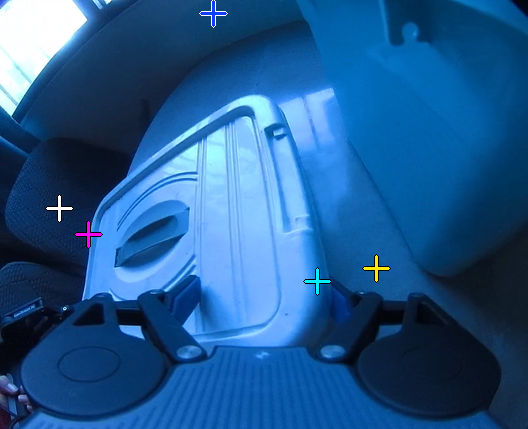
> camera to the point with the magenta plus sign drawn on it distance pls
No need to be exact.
521 millimetres.
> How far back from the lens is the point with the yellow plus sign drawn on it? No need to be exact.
166 millimetres.
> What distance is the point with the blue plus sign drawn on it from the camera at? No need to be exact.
420 millimetres.
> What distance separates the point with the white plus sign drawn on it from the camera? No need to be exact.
478 millimetres.
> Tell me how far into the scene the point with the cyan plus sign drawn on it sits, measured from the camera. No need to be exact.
107 millimetres.
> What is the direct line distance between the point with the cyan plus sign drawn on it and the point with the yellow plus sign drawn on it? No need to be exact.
83 millimetres.
